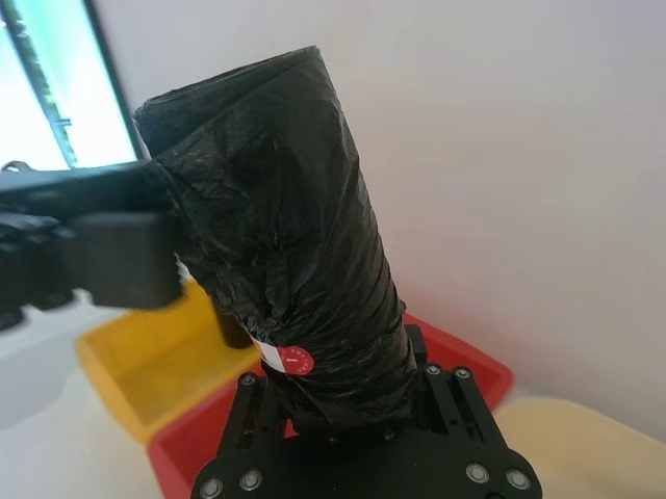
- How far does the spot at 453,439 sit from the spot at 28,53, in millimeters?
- ~1937 mm
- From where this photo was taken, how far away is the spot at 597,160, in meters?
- ~0.273 m
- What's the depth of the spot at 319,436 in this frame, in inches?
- ~4.5 in
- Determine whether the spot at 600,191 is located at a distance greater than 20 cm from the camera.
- yes
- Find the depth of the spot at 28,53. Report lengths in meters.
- ~1.472 m
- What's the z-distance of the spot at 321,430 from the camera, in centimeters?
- ~11.6 cm
